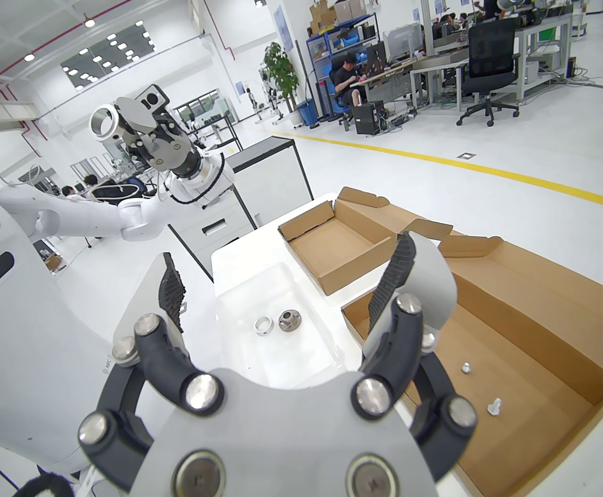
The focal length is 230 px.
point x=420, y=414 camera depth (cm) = 7
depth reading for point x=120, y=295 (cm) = 247
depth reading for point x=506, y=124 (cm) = 232
